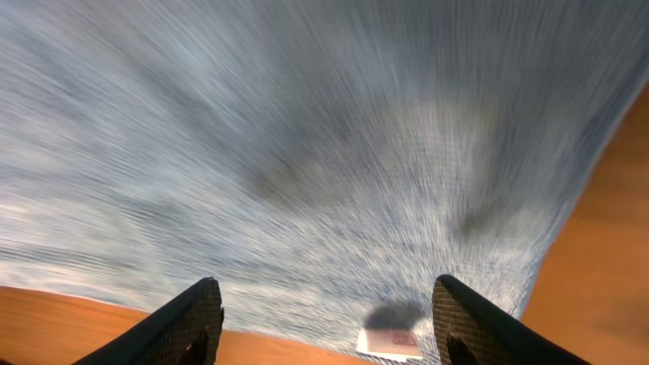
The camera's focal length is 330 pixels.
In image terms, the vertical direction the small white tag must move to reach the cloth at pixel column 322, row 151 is up.
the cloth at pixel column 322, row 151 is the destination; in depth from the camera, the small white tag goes closer
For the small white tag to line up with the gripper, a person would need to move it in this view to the left.
